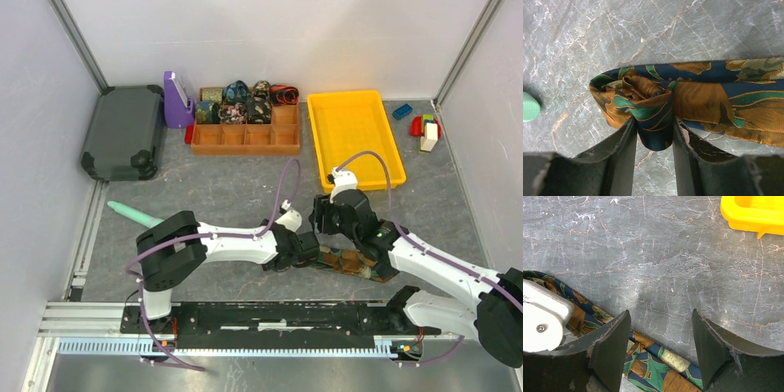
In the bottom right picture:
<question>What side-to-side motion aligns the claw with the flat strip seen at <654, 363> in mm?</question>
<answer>Left: 10 mm.</answer>
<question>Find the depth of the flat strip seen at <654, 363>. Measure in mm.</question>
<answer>228 mm.</answer>
